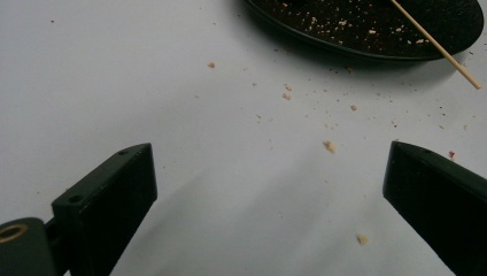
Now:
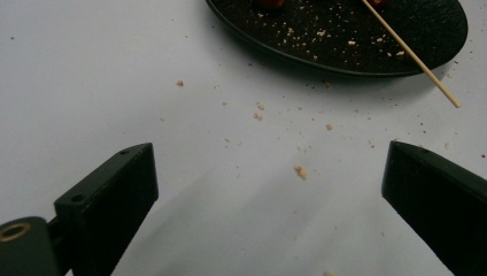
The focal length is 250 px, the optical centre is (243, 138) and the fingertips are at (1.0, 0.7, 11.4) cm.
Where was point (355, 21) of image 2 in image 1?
[374, 13]
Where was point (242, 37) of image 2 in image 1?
[270, 21]
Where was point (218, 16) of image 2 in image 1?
[246, 2]
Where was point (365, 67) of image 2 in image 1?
[388, 51]
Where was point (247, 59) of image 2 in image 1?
[273, 45]
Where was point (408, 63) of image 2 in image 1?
[428, 50]
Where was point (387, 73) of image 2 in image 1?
[409, 57]
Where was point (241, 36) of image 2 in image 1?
[269, 20]
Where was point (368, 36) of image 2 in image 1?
[387, 26]
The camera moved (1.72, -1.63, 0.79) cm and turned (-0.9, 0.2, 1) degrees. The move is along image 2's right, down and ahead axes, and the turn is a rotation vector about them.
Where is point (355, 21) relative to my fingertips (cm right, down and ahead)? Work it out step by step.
Same point in image 1: (374, 13)
Lens distortion: small
Without the rotation = (374, 13) rotated by (0.9, -0.2, -1) degrees = (372, 6)
Disparity in x = 372 - 355 = 17 px
Pixels from centre = 372 - 243 = 129 px
Depth = (focal length * move right - pixels from centre * move ahead) / disparity = (250 * 1.72 - 129 * 0.79) / 17 = (430 - 101.91) / 17 = 328.09 / 17 = 19.3 cm
Right of the camera = (x - centre x) * depth / focal length = (355 - 243) * 19.3 / 250 = 8.6 cm
Down from the camera = (y - centre y) * depth / focal length = (21 - 138) * 19.3 / 250 = -9.0 cm
From the fingertips = (right, down, depth) - fingertips = (8.6, -9.0, 19.3) - (1.0, 0.7, 11.4) = (7.6, -9.7, 7.9) cm
Would closing now pinch that exact spot? no
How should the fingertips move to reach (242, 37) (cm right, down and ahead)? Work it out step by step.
Same point in image 1: (270, 21)
Lens distortion: small
Without the rotation = (270, 21) rotated by (0.9, -0.2, -1) degrees = (267, 16)
Disparity in x = 267 - 242 = 25 px
Pixels from centre = 267 - 243 = 24 px
Depth = (focal length * move right - pixels from centre * move ahead) / disparity = (250 * 1.72 - 24 * 0.79) / 25 = (430 - 18.96) / 25 = 411.04 / 25 = 16.4 cm
Right of the camera = (x - centre x) * depth / focal length = (242 - 243) * 16.4 / 250 = -0.1 cm
Down from the camera = (y - centre y) * depth / focal length = (37 - 138) * 16.4 / 250 = -6.6 cm
From the fingertips = (right, down, depth) - fingertips = (-0.1, -6.6, 16.4) - (1.0, 0.7, 11.4) = (-1.1, -7.3, 5.0) cm
Would closing now pinch that exact spot? no
